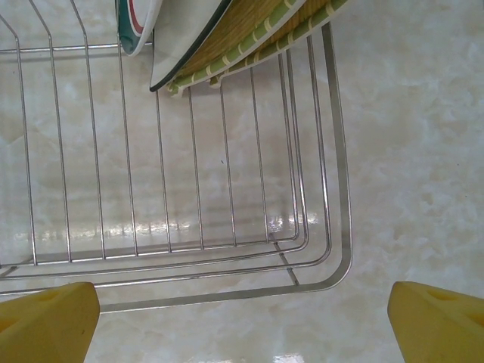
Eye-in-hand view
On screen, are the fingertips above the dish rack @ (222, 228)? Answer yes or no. No.
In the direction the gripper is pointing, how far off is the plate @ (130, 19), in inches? ~8.6 inches.
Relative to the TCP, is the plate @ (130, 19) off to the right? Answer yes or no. No.
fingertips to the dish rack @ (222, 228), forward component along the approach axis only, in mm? ~180 millimeters.
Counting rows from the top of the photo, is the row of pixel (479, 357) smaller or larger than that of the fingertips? Larger.
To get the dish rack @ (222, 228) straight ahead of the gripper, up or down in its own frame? Down.
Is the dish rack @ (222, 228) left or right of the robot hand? Left.
